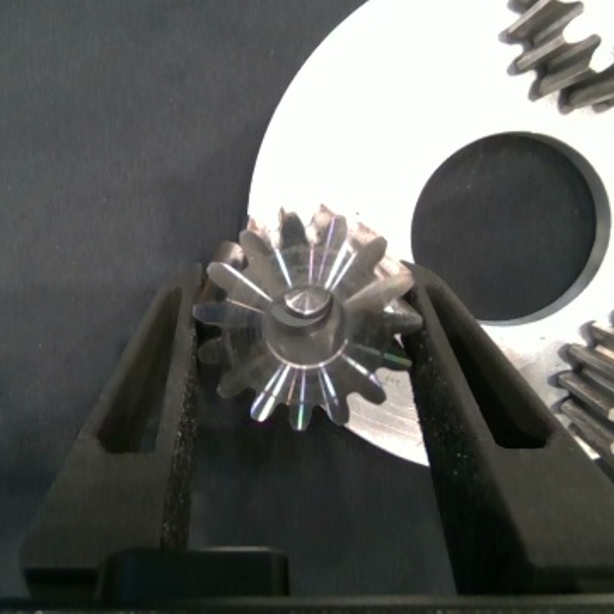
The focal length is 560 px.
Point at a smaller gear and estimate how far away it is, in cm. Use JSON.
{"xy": [309, 316], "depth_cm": 9.9}
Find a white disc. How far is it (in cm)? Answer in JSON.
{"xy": [403, 91], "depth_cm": 13.8}
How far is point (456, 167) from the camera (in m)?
0.147
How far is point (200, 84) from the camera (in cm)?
15.1
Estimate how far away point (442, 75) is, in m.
0.136
